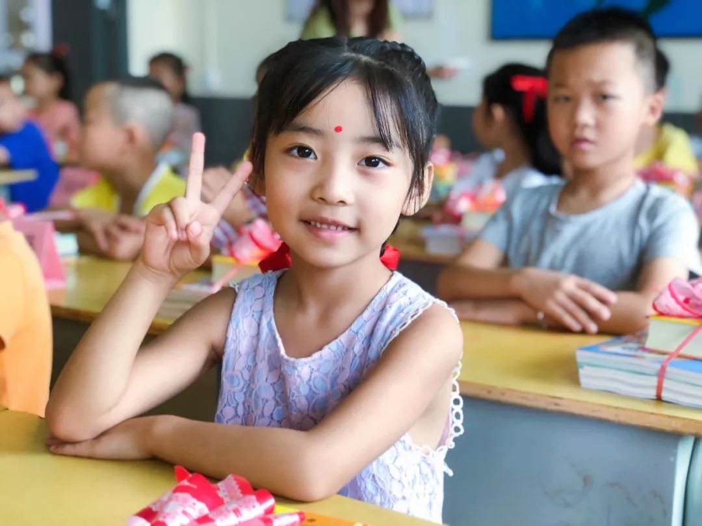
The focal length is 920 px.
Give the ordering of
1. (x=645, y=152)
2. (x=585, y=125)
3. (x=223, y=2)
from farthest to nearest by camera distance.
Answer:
(x=223, y=2) → (x=645, y=152) → (x=585, y=125)

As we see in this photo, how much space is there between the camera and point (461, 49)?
6.68 meters

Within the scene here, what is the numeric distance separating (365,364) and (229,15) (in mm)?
6802

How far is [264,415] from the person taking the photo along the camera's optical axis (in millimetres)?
1278

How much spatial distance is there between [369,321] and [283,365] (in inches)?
5.2

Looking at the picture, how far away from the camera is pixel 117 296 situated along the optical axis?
3.81 ft

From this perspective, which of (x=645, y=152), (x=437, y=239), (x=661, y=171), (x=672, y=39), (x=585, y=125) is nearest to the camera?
(x=585, y=125)

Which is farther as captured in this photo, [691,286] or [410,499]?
[691,286]

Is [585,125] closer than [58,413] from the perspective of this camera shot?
No

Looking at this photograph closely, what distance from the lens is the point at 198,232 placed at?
3.74 ft

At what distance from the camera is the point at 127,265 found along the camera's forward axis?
254 centimetres

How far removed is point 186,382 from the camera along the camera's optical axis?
4.16ft

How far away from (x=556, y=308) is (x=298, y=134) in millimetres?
888

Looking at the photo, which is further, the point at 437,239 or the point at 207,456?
the point at 437,239

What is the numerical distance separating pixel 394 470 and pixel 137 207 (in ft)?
6.28

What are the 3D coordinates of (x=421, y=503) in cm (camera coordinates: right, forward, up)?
(9, 123, -32)

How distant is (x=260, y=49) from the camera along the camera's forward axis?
748cm

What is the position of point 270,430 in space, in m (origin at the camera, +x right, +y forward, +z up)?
(-0.09, 1.04, -0.19)

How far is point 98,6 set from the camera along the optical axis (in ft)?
24.4

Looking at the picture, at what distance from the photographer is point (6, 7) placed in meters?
7.89

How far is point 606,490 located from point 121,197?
6.71 feet

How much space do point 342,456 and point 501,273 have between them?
1.10 metres

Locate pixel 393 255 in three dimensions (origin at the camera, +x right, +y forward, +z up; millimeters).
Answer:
(65, 1404, 11)
